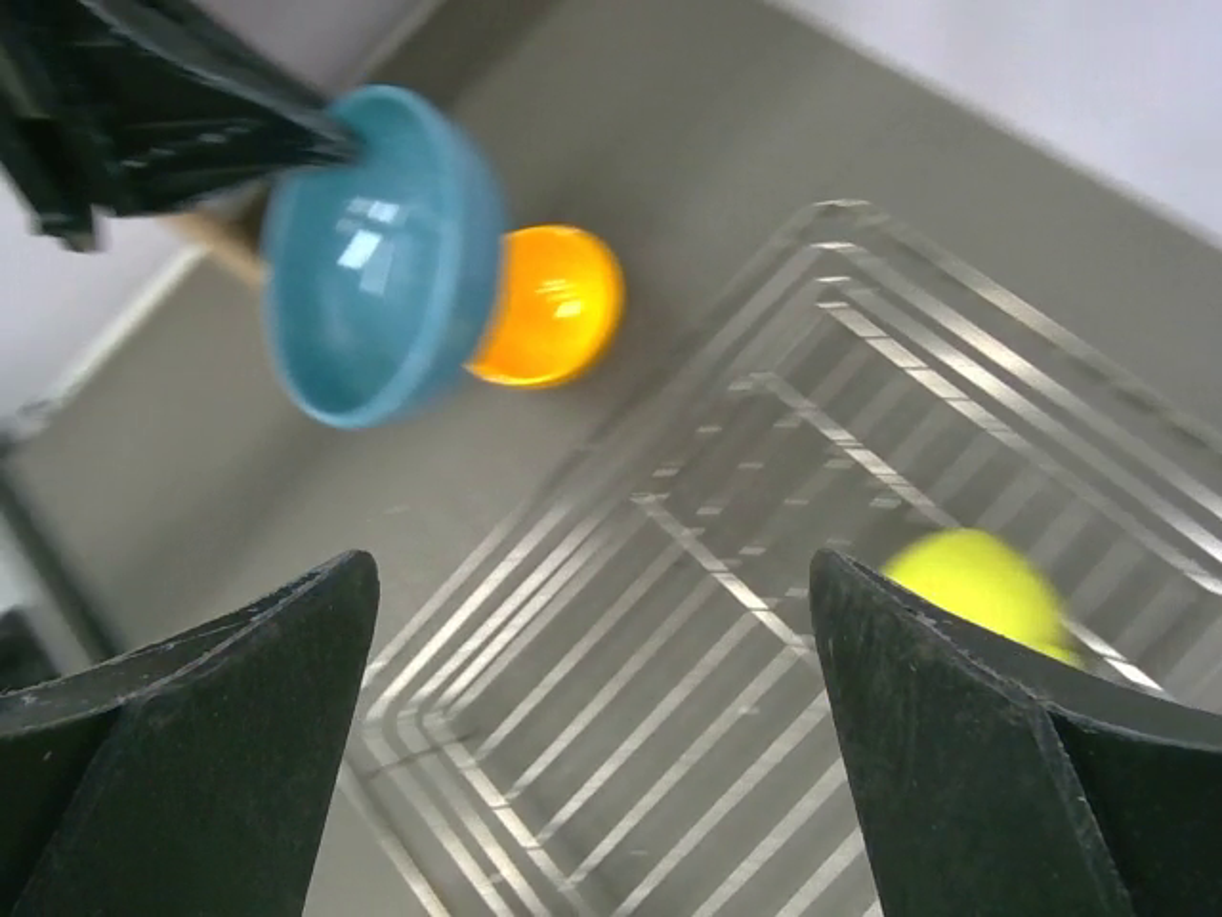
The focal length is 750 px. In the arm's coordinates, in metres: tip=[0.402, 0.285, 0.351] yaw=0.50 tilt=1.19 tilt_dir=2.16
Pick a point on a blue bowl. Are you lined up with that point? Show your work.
Blue bowl: at (379, 243)
Spot straight below the gripper: (721, 657)
Offset right in the picture ≈ -0.108 m
Offset up in the picture ≈ 0.146 m
Picture right, in the arm's axes = (cos(yaw), sin(yaw)) = (cos(0.50), sin(0.50)) = (0.878, 0.479)
Picture up, in the arm's axes = (-sin(yaw), cos(yaw)) = (-0.479, 0.878)
Move = offset right · picture right + offset up · picture up = -0.108 · (0.878, 0.479) + 0.146 · (-0.479, 0.878) = (-0.165, 0.076) m
Target = tip + move = (0.402, 0.285) + (-0.165, 0.076) = (0.237, 0.361) m
Length of the move = √((-0.165)² + 0.076²) = 0.182 m
Lined up (within 0.02 m)? 0.182 ≥ 0.02, so no
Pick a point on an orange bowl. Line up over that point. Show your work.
Orange bowl: at (558, 314)
Spot straight below the gripper: (721, 657)
Offset right in the picture ≈ -0.101 m
Offset up in the picture ≈ 0.233 m
Picture right, in the arm's axes = (cos(yaw), sin(yaw)) = (cos(0.50), sin(0.50)) = (0.878, 0.479)
Picture up, in the arm's axes = (-sin(yaw), cos(yaw)) = (-0.479, 0.878)
Move = offset right · picture right + offset up · picture up = -0.101 · (0.878, 0.479) + 0.233 · (-0.479, 0.878) = (-0.200, 0.156) m
Target = tip + move = (0.402, 0.285) + (-0.200, 0.156) = (0.202, 0.441) m
Length of the move = √((-0.200)² + 0.156²) = 0.254 m
Already lined up (within 0.02 m)? 0.254 ≥ 0.02, so no
